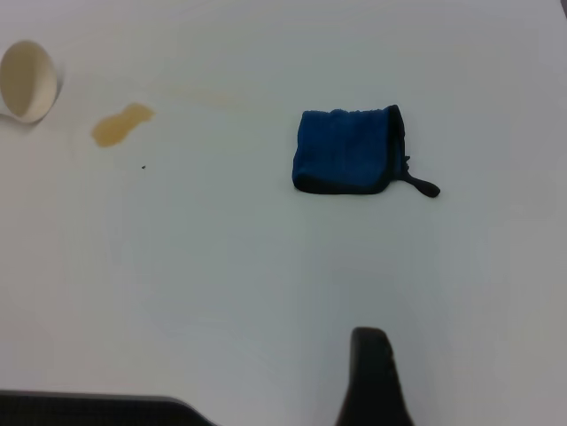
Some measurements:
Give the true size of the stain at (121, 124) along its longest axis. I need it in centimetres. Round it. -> 7cm
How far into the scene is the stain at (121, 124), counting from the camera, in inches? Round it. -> 25in
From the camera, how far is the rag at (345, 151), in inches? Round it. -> 23in
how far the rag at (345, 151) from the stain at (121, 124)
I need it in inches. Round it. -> 10in
